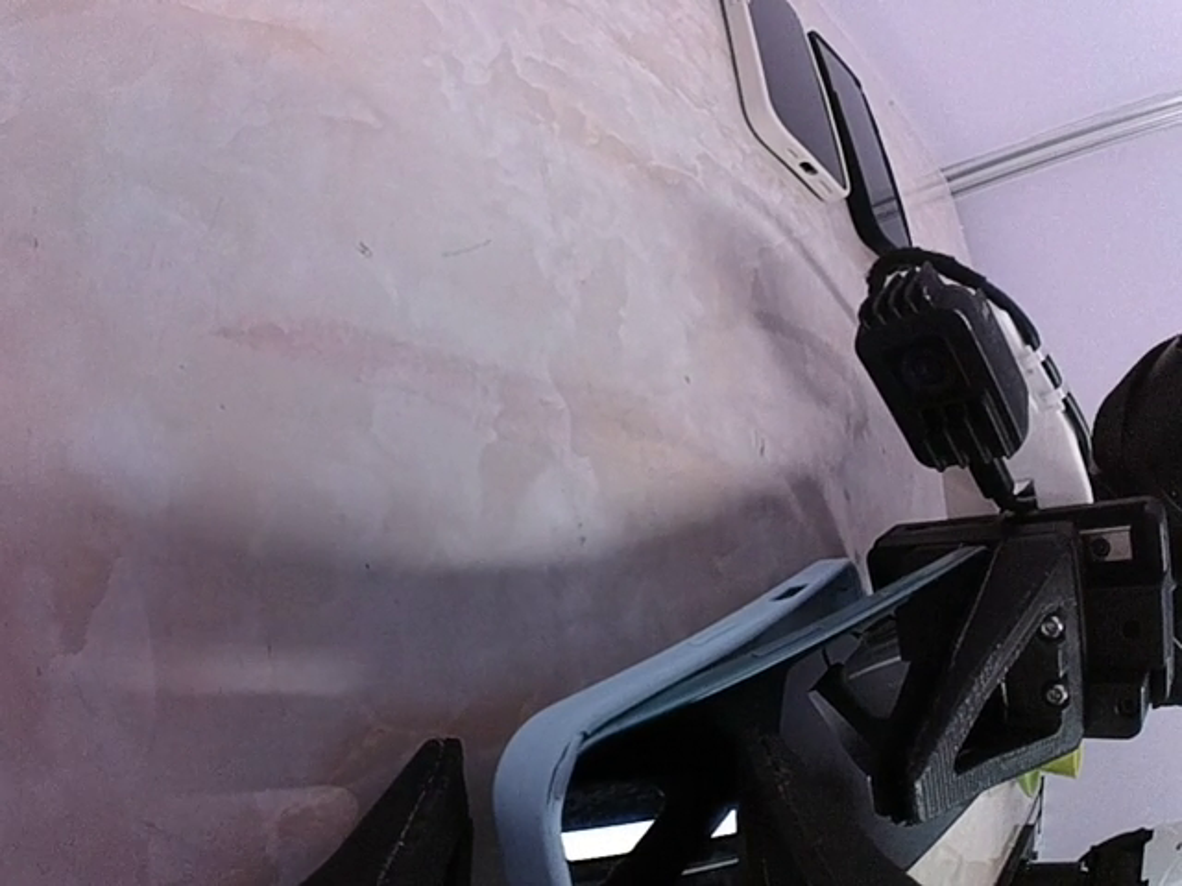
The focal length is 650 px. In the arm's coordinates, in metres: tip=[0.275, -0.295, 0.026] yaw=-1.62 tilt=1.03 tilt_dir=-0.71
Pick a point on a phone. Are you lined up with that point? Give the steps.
Phone: at (782, 93)
Where the gripper would land if lowered vertically: (601, 767)
Error right in the image: about 0.121 m
Error up in the image: about 0.233 m
Image right, in the arm's axes = (cos(yaw), sin(yaw)) = (cos(-1.62), sin(-1.62)) = (-0.049, -0.999)
Image up, in the arm's axes = (-sin(yaw), cos(yaw)) = (0.999, -0.049)
Move = error right * image right + error up * image up = 0.121 * (-0.049, -0.999) + 0.233 * (0.999, -0.049) = (0.227, -0.132) m
Target = tip + move = (0.275, -0.295) + (0.227, -0.132) = (0.502, -0.427) m
Distance to move = sqrt(0.227^2 + (-0.132)^2) = 0.263 m
Lined up (within 0.02 m)? 0.263 >= 0.02, so no
